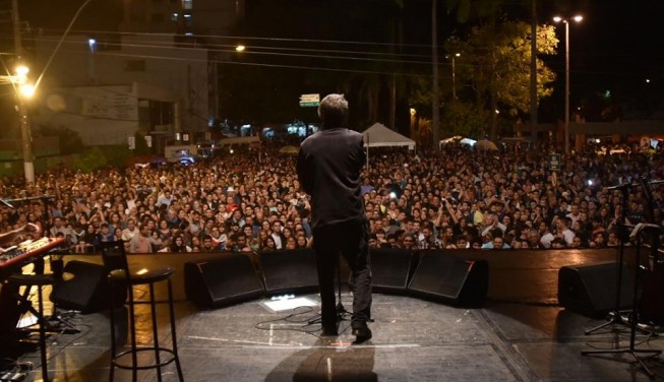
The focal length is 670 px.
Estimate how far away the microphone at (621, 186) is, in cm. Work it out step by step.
Edges: (603, 188), (639, 184)
True span across the view ≈ 25.2 cm
Span in pixels = sqrt((639 - 603)^2 + (188 - 184)^2) = 36 px
Depth = focal length * true span / span in pixels = 670 * 25.2 / 36 = 469.0 cm
